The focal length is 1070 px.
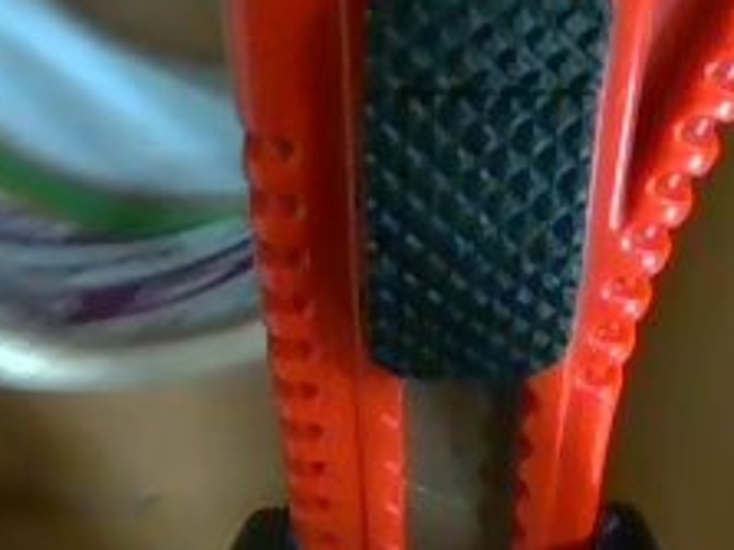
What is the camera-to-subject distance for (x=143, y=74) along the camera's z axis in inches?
6.81

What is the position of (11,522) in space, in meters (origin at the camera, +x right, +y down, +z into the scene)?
(-0.072, 0.050, 0.231)

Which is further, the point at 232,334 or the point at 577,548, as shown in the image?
the point at 232,334

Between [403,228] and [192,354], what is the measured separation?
0.195ft

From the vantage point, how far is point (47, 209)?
13.8 centimetres

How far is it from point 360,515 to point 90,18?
0.122m

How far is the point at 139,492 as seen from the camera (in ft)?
0.752

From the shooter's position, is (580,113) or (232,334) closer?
(580,113)

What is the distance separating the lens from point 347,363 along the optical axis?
7.6 centimetres

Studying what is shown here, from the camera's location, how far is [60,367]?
12.2 cm

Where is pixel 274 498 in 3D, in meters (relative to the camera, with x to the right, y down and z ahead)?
(-0.019, 0.046, 0.229)

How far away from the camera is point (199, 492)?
229 mm

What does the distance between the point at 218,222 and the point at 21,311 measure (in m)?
0.027

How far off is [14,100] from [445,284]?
0.090 meters

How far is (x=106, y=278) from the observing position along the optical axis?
0.431ft

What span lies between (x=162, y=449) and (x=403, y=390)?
6.11 inches

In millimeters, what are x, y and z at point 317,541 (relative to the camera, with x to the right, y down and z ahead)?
(-3, 20, 83)

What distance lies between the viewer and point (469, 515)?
8.3cm

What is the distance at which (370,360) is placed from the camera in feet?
0.243

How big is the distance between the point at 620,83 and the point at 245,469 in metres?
0.173
